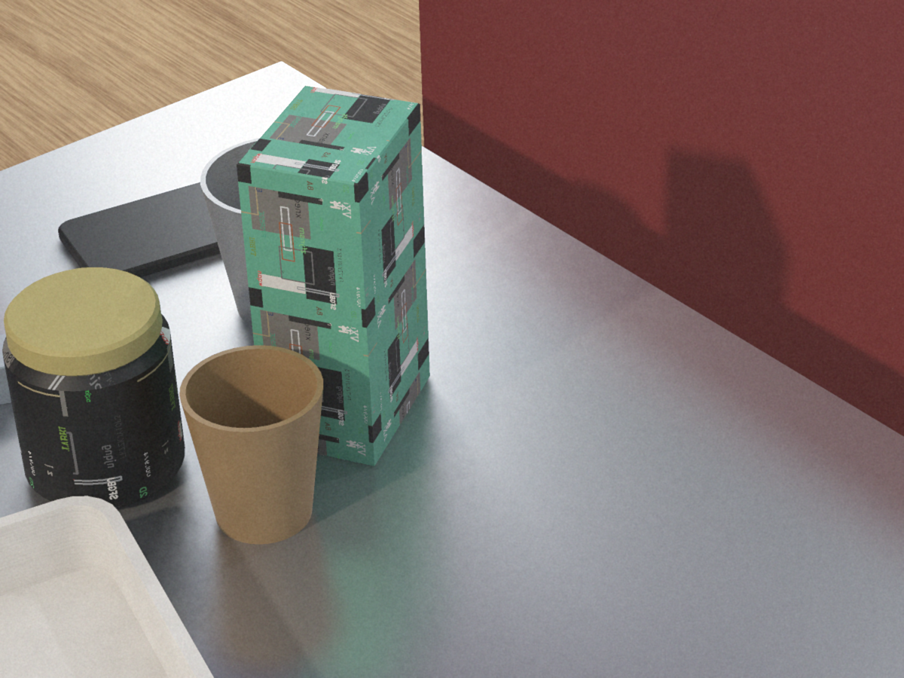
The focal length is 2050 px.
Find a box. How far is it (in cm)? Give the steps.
Position in the image: (342, 258)
Edges: (326, 89), (340, 458)
Apparent size = √((340 - 326)² + (458 - 89)²) = 369 px
Physical size ≈ 19.2 cm
Depth = focal length × physical size / apparent size = 2050 × 19.2 / 369 = 106.7 cm
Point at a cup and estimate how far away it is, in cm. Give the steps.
Position in the image: (257, 460)
Edges: (239, 347), (294, 534)
Apparent size = √((294 - 239)² + (534 - 347)²) = 195 px
Physical size ≈ 9.7 cm
Depth = focal length × physical size / apparent size = 2050 × 9.7 / 195 = 102.0 cm
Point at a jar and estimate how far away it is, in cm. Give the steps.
Position in the image: (93, 386)
Edges: (11, 399), (175, 378)
Apparent size = √((175 - 11)² + (399 - 378)²) = 165 px
Physical size ≈ 8.2 cm
Depth = focal length × physical size / apparent size = 2050 × 8.2 / 165 = 101.9 cm
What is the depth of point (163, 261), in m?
1.219
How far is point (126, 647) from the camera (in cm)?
95.9
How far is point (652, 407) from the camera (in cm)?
110.4
